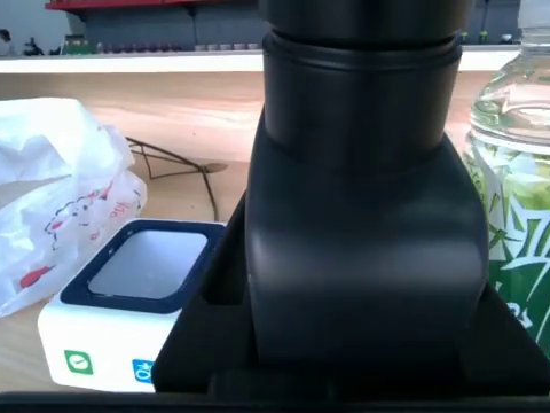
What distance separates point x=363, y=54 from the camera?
about 54 millimetres

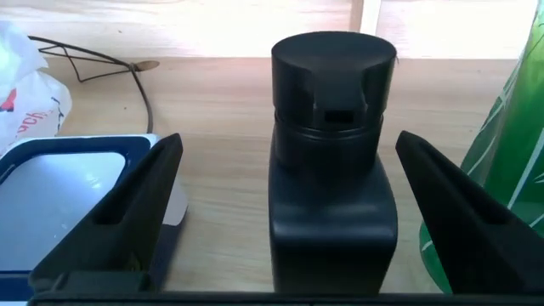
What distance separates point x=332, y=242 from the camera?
about 72 millimetres

